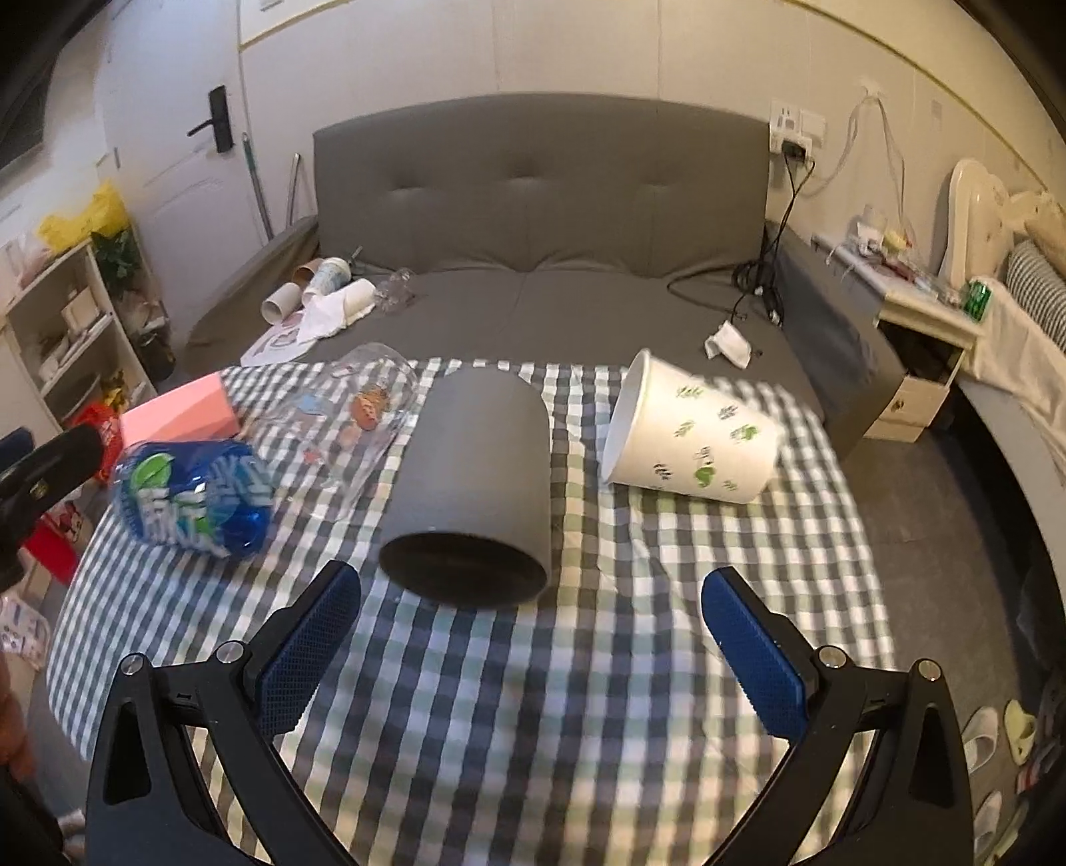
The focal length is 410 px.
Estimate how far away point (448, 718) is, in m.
0.147
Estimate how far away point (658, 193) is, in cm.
77.9
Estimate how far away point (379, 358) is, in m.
0.233
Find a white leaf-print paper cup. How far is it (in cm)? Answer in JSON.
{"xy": [693, 437], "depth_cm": 18.2}
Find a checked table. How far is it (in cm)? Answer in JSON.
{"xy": [533, 700], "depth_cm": 15.3}
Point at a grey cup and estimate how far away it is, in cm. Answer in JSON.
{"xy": [477, 480], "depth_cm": 15.2}
